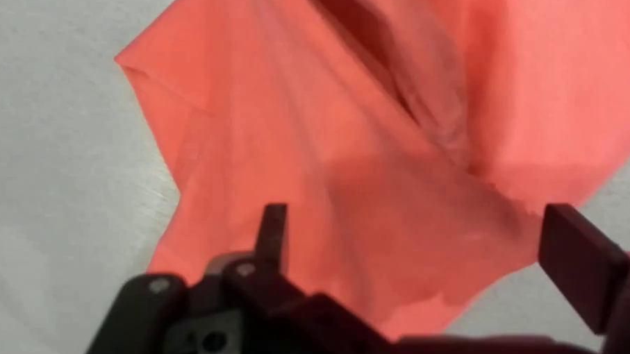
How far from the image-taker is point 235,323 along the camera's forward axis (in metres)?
0.116

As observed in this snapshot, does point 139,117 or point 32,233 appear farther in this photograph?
point 32,233

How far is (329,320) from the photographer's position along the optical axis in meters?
0.094

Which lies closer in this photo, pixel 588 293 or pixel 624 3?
pixel 588 293

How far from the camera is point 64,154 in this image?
0.292 metres

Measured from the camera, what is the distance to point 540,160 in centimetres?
20.2

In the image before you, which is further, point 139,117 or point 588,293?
point 139,117

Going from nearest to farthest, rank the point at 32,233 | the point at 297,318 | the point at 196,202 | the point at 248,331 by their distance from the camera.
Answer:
1. the point at 297,318
2. the point at 248,331
3. the point at 196,202
4. the point at 32,233

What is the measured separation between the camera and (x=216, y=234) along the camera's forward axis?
10.47 inches

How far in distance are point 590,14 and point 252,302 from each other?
0.528 ft

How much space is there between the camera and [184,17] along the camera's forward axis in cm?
22.9

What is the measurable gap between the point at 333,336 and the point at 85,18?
9.27 inches

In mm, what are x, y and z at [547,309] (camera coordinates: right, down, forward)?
(115, 66, 255)

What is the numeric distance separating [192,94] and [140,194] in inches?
3.04

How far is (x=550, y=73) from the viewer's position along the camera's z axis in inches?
7.51

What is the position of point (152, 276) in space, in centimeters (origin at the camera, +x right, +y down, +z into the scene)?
(-3.6, 2.2, 11.3)

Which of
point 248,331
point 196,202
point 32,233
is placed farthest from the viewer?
point 32,233

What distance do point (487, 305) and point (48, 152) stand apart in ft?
0.842

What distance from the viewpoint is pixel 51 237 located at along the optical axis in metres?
0.316

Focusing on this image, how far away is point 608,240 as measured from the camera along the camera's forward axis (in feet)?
0.434

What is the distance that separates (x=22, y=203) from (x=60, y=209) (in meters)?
0.027

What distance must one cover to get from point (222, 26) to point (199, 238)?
0.111 meters

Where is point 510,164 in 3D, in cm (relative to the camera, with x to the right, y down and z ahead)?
(7.7, -0.5, 20.1)
